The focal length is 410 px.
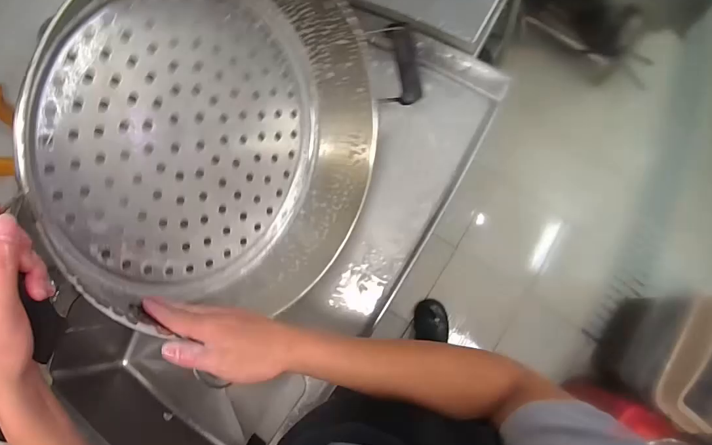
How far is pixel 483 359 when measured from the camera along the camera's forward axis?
0.35 metres

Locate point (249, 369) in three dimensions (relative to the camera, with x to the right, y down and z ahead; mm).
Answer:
(-90, 124, 318)

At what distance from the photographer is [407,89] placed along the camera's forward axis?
50.5 cm

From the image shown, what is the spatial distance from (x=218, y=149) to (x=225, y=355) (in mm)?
263

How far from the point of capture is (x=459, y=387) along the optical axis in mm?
336

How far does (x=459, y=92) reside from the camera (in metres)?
0.58

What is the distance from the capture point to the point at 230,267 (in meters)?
0.52

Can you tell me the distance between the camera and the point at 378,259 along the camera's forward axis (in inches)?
22.17

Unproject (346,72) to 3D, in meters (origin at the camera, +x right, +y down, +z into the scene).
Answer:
(-0.009, -0.198, 0.506)

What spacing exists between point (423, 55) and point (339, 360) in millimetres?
469

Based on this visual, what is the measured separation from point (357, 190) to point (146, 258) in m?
0.28

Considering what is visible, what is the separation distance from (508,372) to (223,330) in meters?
0.26

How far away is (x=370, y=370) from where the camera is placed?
13.49 inches

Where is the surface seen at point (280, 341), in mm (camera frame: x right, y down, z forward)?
(-65, 103, 336)

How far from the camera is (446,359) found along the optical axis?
1.129ft

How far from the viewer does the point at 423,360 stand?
0.35 metres

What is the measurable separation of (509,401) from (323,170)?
0.39 metres
